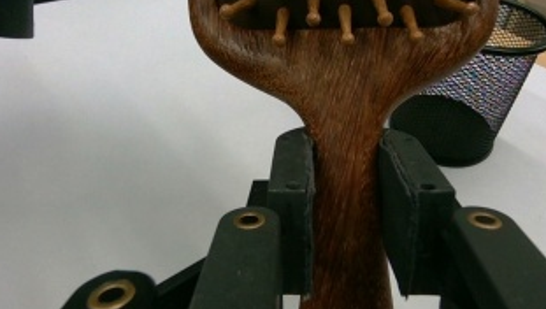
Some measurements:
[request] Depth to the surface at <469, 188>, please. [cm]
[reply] About 25.6 centimeters from the camera.
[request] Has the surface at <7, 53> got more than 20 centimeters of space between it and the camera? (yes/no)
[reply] yes
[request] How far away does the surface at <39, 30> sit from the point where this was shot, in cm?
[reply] The camera is 39.7 centimeters from the surface at <39, 30>.
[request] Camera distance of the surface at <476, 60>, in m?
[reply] Maybe 0.213 meters.
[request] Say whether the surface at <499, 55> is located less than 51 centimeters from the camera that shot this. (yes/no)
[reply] yes
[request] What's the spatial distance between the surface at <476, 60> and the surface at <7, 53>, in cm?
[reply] It's about 39.3 centimeters.
